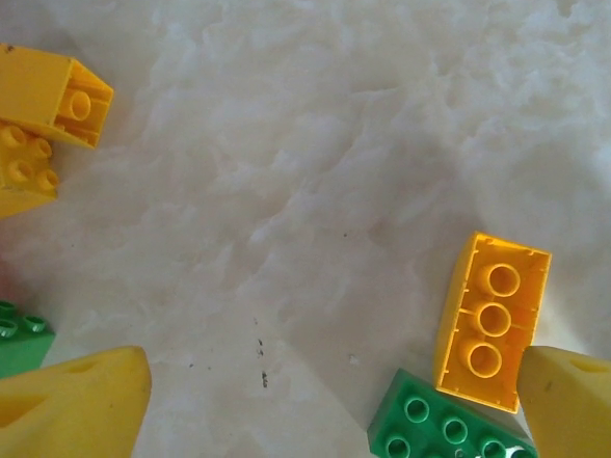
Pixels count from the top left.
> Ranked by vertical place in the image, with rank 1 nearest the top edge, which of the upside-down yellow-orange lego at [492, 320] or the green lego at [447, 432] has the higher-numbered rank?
the green lego
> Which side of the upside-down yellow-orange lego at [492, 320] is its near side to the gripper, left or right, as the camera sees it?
left
